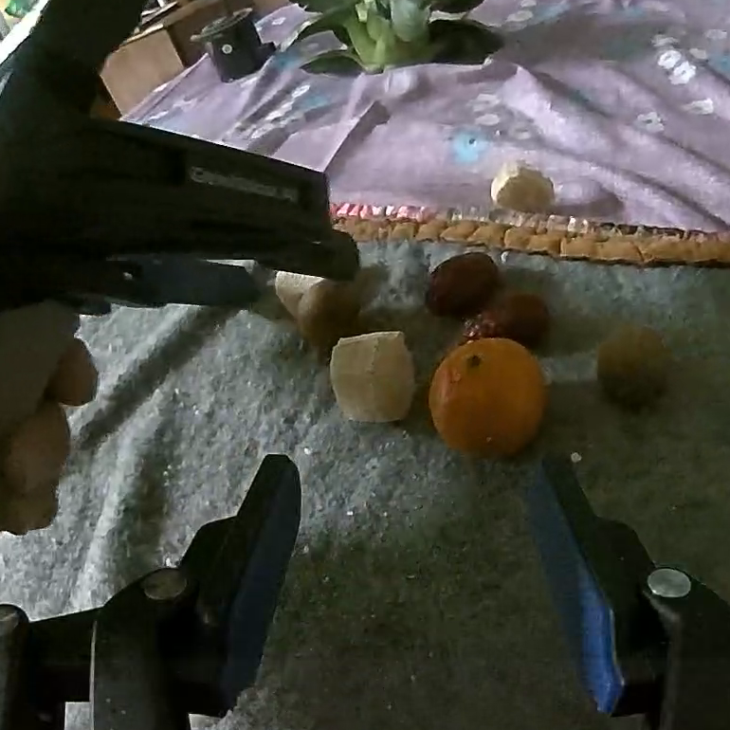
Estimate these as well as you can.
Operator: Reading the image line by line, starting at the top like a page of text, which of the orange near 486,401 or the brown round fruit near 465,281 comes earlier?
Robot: The brown round fruit.
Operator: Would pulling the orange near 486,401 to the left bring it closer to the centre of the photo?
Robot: Yes.
